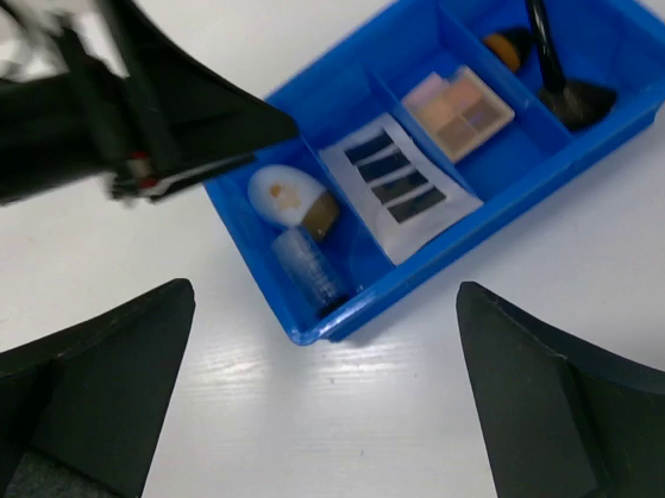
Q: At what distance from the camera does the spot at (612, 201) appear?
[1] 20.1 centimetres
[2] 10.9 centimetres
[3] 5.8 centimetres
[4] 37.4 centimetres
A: [4]
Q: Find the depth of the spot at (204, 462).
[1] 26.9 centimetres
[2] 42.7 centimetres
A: [2]
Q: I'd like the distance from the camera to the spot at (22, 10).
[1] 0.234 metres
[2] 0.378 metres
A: [1]
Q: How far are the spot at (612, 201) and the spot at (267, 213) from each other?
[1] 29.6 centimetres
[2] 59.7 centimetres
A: [1]
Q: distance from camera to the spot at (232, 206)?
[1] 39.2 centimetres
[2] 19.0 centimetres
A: [1]
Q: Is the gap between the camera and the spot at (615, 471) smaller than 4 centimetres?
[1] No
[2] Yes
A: [1]
